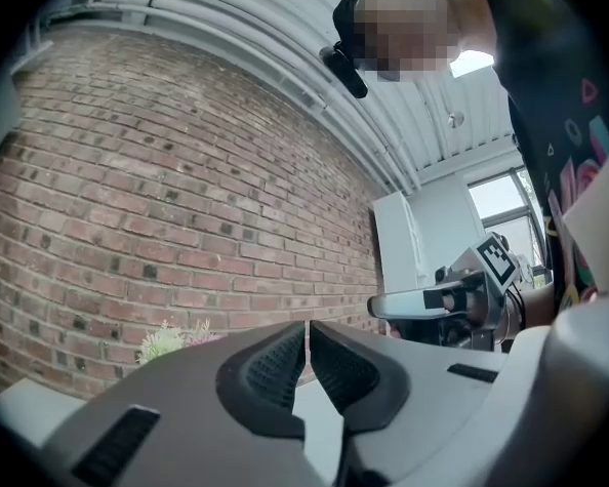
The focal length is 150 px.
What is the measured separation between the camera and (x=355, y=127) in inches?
53.14

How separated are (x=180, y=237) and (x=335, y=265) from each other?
75.8 centimetres

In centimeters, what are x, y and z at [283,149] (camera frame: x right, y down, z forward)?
(-12.5, -55.7, 83.0)

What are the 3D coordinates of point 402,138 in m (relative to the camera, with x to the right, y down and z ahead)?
(1.374, -1.483, 1.722)

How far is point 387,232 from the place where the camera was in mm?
1248

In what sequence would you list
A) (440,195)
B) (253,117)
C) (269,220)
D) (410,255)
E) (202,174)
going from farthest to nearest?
1. (440,195)
2. (410,255)
3. (253,117)
4. (269,220)
5. (202,174)

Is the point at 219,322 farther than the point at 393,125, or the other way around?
the point at 393,125

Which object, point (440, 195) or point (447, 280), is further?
point (440, 195)

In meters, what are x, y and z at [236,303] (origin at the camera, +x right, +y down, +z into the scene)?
(-0.228, 0.202, 0.476)

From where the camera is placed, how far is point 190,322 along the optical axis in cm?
36.7

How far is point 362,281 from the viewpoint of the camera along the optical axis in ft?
3.512

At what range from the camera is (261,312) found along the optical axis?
1.733 ft

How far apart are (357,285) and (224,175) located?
3.262 ft

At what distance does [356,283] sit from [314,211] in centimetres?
56.0

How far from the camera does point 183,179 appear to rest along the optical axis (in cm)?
43.9

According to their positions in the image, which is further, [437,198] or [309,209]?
[437,198]

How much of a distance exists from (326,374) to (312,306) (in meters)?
0.655

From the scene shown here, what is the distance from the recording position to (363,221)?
131.5 cm

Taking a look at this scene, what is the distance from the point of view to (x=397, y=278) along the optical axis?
1099 millimetres

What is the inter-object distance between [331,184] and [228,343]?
3.821 feet

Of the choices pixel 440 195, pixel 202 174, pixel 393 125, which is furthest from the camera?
pixel 440 195

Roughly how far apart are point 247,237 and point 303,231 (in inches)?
11.90

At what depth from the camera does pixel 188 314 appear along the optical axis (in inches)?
14.61
